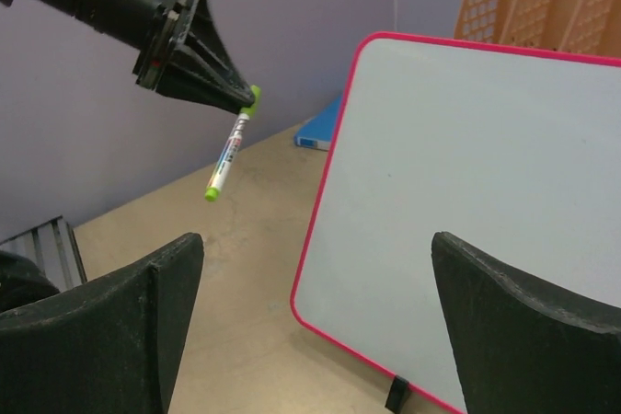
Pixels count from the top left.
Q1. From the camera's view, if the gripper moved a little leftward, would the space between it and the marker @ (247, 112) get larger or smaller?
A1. Smaller.

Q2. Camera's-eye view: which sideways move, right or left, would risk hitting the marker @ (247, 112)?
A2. Left.

